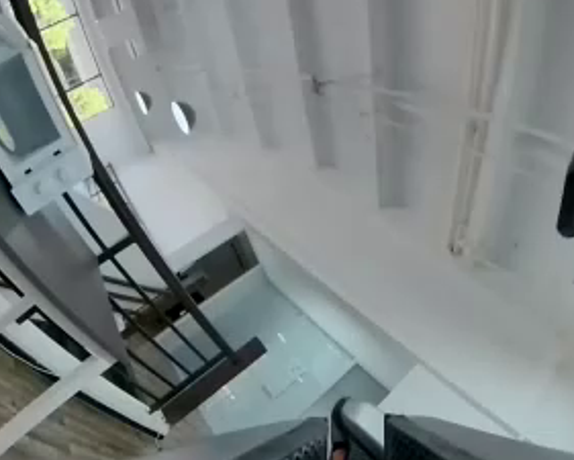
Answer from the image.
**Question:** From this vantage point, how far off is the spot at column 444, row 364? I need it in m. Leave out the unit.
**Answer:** 2.34

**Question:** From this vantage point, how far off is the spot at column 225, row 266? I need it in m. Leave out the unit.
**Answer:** 6.12

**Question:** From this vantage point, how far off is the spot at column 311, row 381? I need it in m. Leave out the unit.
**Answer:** 4.54

